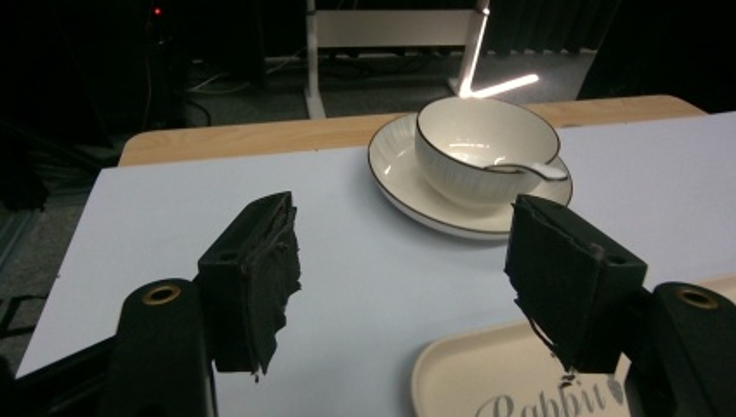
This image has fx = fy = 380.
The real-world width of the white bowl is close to 108 mm.
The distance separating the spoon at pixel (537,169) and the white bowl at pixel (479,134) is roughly 96 mm.
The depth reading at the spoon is 265 mm.
